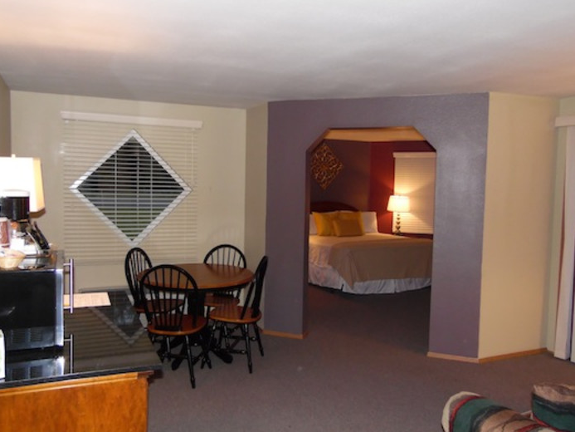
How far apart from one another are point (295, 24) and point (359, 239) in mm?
5110

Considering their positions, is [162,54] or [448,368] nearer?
[162,54]

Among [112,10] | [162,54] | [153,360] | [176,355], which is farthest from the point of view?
[176,355]

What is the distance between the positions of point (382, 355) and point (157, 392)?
6.51 feet

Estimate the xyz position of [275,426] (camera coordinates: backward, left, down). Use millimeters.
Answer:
(-3234, 73, 1317)

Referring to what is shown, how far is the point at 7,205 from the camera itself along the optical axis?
2405 mm

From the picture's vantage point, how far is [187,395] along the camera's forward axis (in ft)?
12.0

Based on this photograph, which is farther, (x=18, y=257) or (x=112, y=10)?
(x=112, y=10)

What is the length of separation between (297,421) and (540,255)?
108 inches

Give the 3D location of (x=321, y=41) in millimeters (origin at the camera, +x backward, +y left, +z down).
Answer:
(-2821, -185, -953)

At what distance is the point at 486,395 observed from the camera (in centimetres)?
377

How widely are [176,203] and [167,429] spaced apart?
2.57 meters

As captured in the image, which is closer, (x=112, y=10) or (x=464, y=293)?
(x=112, y=10)

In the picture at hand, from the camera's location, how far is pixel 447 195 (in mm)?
4462

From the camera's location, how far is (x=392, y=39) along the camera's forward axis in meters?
2.78

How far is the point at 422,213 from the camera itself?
848 cm

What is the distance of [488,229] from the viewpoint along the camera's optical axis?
173 inches

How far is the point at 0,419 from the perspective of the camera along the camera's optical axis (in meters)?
1.76

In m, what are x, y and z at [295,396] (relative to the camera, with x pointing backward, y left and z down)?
(-3.67, -0.06, 1.28)

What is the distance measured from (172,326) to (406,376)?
1.87 metres

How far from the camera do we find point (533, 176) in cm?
454

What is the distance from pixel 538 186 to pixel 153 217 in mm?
3605

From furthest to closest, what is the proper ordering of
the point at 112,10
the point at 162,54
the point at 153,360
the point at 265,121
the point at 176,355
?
the point at 265,121
the point at 176,355
the point at 162,54
the point at 112,10
the point at 153,360
